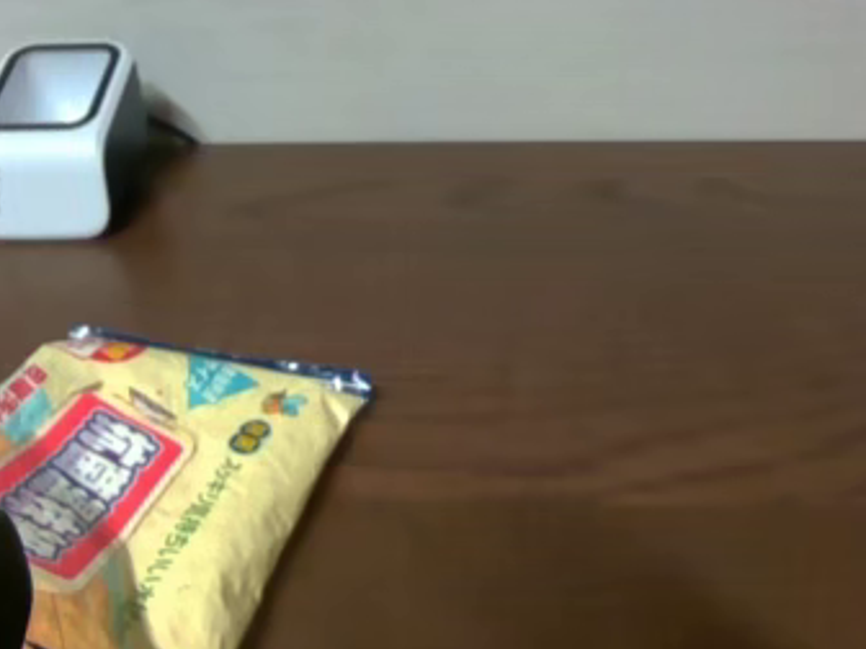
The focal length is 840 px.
### How far sideways must you move the gripper to be aligned with the yellow snack bag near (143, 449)? Round it.
Left by 10 centimeters

